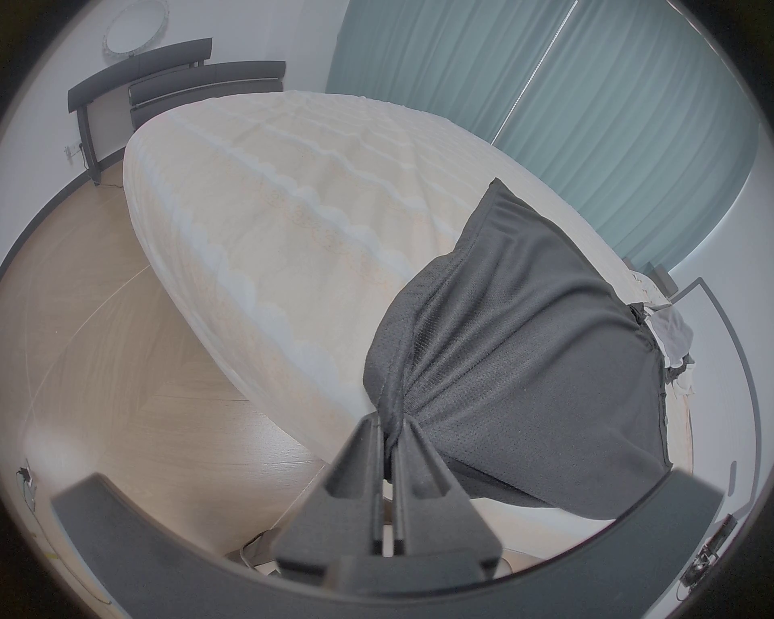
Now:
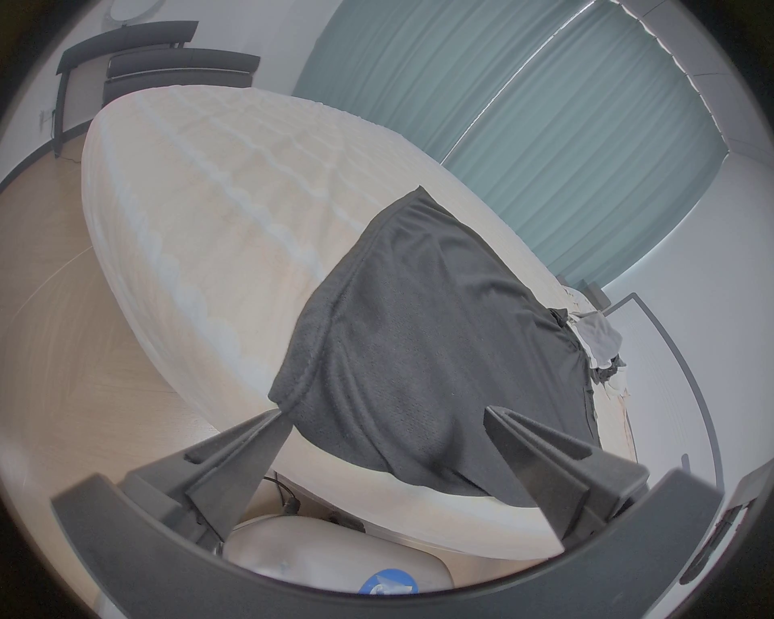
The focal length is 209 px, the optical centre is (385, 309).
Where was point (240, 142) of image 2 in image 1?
[308, 148]
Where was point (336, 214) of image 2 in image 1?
[438, 227]
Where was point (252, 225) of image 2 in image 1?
[362, 253]
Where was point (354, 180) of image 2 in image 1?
[436, 181]
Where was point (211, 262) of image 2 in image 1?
[330, 308]
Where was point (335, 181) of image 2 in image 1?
[421, 184]
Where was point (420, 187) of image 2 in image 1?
[496, 180]
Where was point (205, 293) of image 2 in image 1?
[332, 349]
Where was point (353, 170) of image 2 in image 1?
[430, 169]
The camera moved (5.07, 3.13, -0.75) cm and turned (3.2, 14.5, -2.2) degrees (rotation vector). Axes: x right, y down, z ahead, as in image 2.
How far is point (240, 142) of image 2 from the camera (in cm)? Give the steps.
In image 1: (308, 148)
Lens distortion: too large to triangulate
Depth by eye ≈ 17.3 cm
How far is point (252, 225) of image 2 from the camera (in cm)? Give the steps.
In image 1: (362, 253)
Lens distortion: too large to triangulate
Depth by eye ≈ 12.7 cm
